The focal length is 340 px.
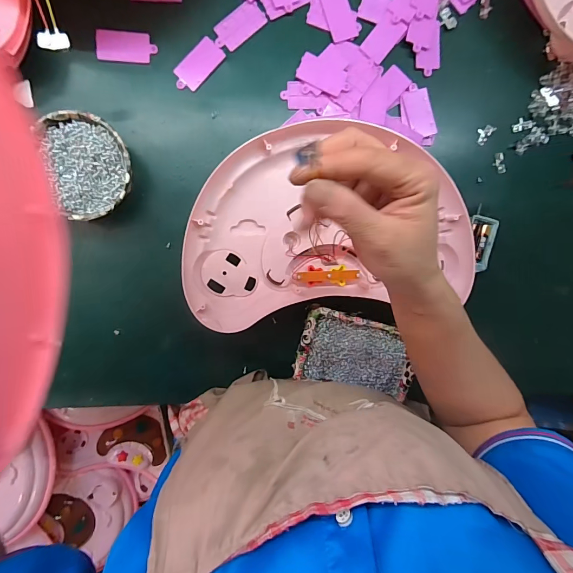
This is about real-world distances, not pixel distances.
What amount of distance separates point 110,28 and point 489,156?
0.510 meters

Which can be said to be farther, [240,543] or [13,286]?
[13,286]

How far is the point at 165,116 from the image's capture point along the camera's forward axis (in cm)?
42.0

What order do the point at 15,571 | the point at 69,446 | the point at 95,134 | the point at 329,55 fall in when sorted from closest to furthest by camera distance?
the point at 15,571 → the point at 95,134 → the point at 329,55 → the point at 69,446

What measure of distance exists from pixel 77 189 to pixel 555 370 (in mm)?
699

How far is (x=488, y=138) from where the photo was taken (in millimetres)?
465

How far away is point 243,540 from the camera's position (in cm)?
19.9

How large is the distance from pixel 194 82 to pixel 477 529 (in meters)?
0.498

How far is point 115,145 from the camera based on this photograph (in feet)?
1.242

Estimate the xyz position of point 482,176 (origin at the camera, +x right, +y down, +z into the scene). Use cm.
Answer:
(27.1, -15.1, 47.0)

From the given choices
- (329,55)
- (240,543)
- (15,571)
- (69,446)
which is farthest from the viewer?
(69,446)

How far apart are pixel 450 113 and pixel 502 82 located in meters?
0.082

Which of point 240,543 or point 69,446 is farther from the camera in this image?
point 69,446

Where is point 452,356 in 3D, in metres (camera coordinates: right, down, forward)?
(0.141, 0.059, 0.289)

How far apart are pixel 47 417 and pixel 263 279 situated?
2.105 ft

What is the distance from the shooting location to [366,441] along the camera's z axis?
0.251m

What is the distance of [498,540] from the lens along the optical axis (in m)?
0.195

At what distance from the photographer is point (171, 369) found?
0.461 metres

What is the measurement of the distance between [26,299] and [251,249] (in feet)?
0.726

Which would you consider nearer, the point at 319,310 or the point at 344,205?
the point at 344,205

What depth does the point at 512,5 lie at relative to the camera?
0.457 m

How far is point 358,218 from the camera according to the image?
204 mm

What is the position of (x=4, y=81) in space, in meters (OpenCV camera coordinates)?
(-0.208, -0.151, 0.245)
